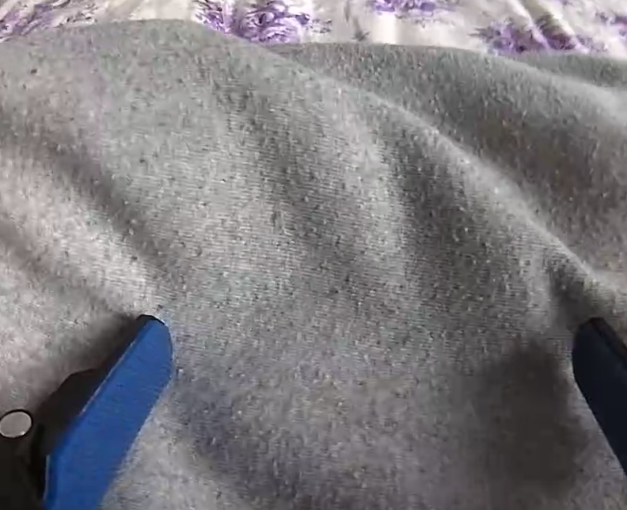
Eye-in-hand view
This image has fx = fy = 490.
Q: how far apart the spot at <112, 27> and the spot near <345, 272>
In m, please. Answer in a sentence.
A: A straight line from the spot at <112, 27> to the spot near <345, 272> would be 0.08 metres long.
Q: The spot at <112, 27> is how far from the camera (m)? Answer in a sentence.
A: The estimated depth of the spot at <112, 27> from the camera is 0.11 metres.
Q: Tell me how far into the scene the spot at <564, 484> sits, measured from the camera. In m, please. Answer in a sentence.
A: In camera coordinates, the spot at <564, 484> has a depth of 0.09 metres.
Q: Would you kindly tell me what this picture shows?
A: A gripper with blue-faced fingers is positioned over a rumpled grey piece of fabric, with a white and purple floral cloth behind it.
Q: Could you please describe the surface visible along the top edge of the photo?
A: It is a white cloth with a purple floral pattern.
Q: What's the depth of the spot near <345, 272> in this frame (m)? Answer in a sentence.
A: The camera sees the spot near <345, 272> at a depth of 0.11 metres.
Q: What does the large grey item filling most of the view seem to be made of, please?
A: Soft, slightly pilled fabric
